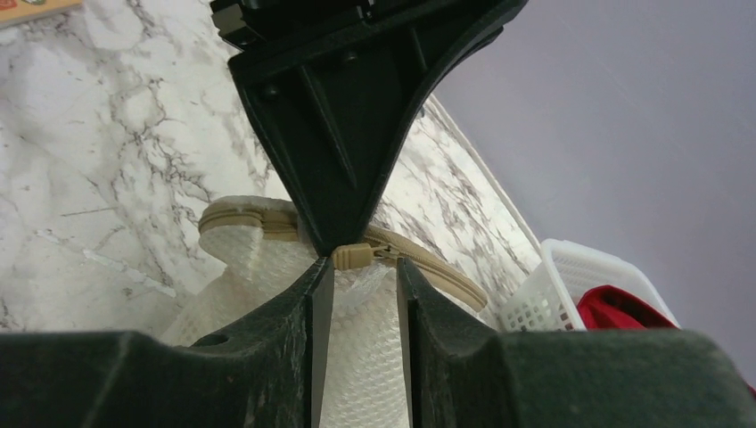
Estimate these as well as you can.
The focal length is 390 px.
| approach-axis distance from the fingertips to the tan zip at (387,245) | 0.012 meters |
| the red garment at (610,309) horizontal side vs hand | right |
| nearest to gripper (the bag at (253,236) | the white basket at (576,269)) | the bag |
| lateral move to align with the tan zip at (387,245) | 0.010 meters right |
| the red garment at (610,309) forward offset from the fingertips along the approach axis | 0.093 meters |
